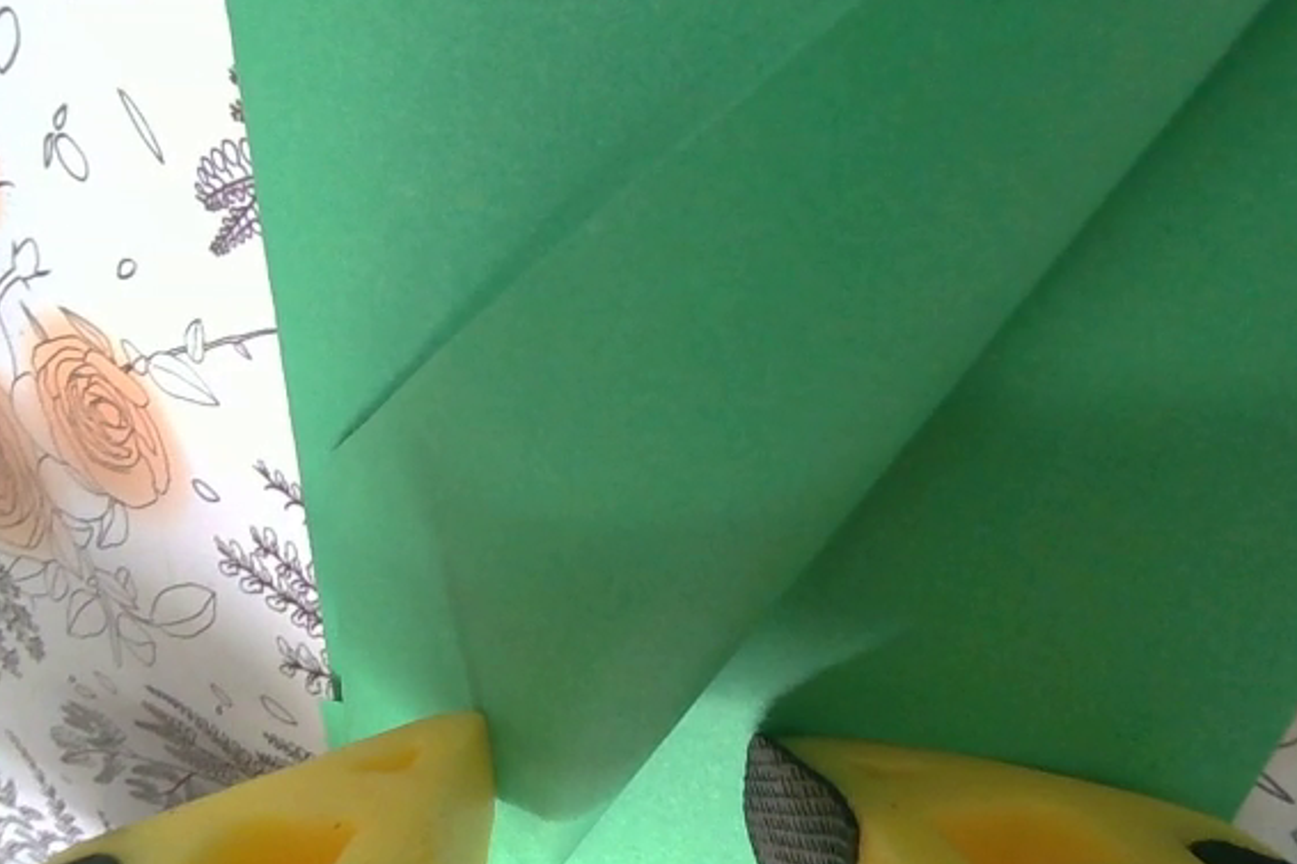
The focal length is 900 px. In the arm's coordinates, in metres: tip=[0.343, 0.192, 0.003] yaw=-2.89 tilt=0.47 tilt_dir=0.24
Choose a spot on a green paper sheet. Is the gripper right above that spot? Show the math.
Green paper sheet: at (672, 173)
Spot straight below the gripper: (652, 748)
Error right in the image ≈ 0.002 m
Error up in the image ≈ 0.059 m
Image right, in the arm's axes = (cos(yaw), sin(yaw)) = (cos(-2.89), sin(-2.89)) = (-0.969, -0.249)
Image up, in the arm's axes = (-sin(yaw), cos(yaw)) = (0.249, -0.969)
Move = error right × image right + error up × image up = 0.002 × (-0.969, -0.249) + 0.059 × (0.249, -0.969) = (0.013, -0.058) m
Target = tip + move = (0.343, 0.192) + (0.013, -0.058) = (0.356, 0.134) m
Distance to move = √(0.013² + (-0.058)²) = 0.059 m
Lined up (within 0.02 m)? 0.059 ≥ 0.02, so no
